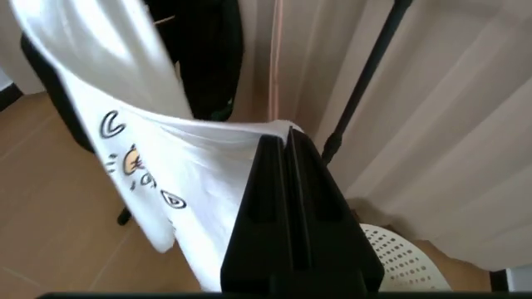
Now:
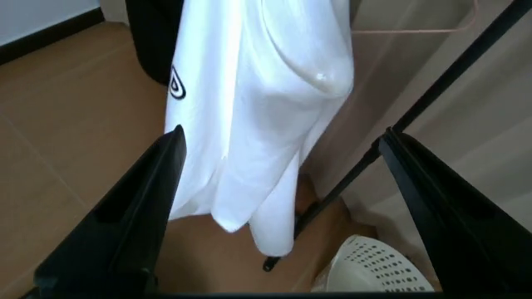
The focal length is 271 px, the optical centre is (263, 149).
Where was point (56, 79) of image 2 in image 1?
out of view
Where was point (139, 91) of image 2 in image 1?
[81, 158]
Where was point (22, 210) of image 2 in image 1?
out of view
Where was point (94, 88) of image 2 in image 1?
[30, 170]
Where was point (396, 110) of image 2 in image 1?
[332, 108]
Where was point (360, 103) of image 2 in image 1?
[300, 110]
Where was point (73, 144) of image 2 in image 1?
[23, 238]
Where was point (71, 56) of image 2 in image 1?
out of view
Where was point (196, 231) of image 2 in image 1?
[186, 279]
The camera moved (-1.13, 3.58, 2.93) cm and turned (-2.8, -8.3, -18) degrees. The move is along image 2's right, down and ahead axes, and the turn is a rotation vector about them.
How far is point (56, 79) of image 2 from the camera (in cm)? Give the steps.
Match in image 1: out of view, so can't triangulate
Depth by eye ~ 144.8 cm
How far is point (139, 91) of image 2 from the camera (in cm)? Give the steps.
Match in image 1: (81, 158)
Lens distortion: small
Corrected for the turn = (81, 158) rotated by (2.8, 8.3, 18) degrees = (140, 98)
Parallax in y = 98 - 91 = 7 px, too small to triangulate
Depth by eye ~ 151.2 cm
